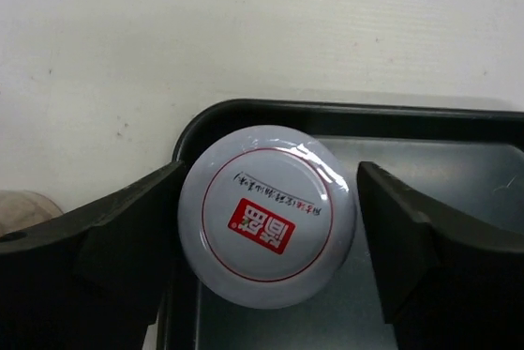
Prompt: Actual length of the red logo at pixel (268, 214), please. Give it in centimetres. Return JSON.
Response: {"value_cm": 2.1}

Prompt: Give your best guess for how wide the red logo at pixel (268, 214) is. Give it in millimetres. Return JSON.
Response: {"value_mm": 11}

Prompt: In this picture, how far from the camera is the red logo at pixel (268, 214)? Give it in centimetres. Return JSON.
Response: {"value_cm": 12.5}

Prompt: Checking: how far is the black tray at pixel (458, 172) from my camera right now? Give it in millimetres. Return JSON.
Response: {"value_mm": 230}

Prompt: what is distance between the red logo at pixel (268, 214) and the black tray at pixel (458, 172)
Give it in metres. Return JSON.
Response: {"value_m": 0.157}

